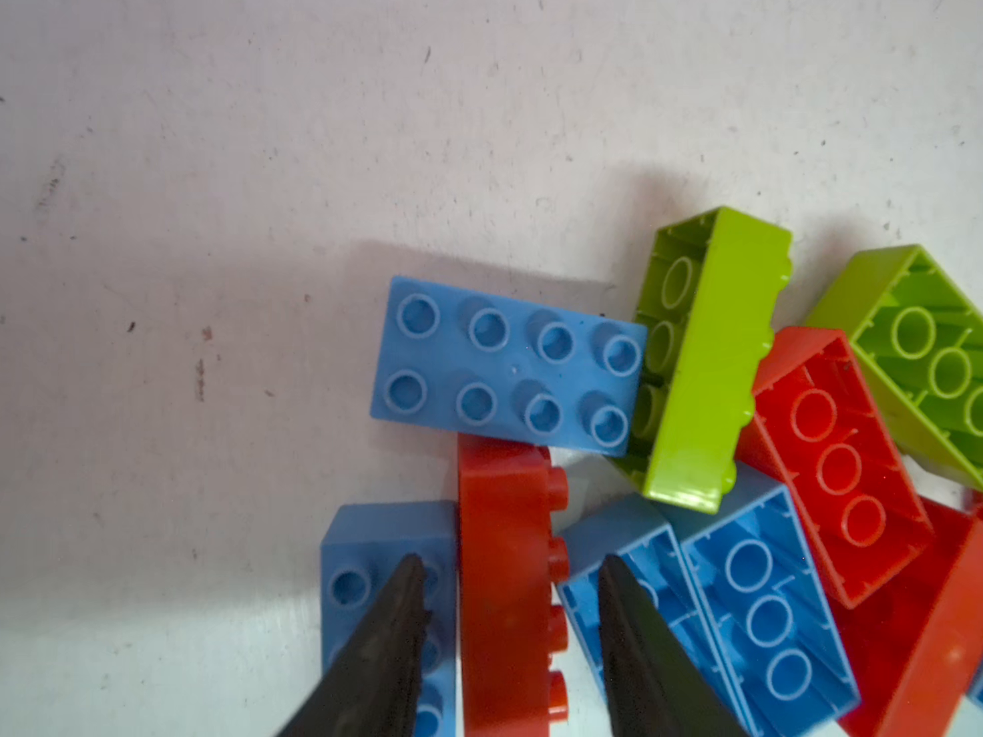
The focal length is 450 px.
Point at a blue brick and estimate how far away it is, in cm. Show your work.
Location: (491, 365)
Opposite edges: (381, 346), (637, 390)
Size in pixels = sqrt((637 - 381)**2 + (390 - 346)**2) = 260 px
Physical size ~ 6.2 cm
Distance = focal length * physical size / size in pixels = 450 * 6.2 / 260 = 10.7 cm
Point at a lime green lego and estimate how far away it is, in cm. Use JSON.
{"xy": [963, 401], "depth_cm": 12.5}
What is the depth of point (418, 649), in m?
0.089
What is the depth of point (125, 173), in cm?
11.0
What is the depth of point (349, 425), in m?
0.121
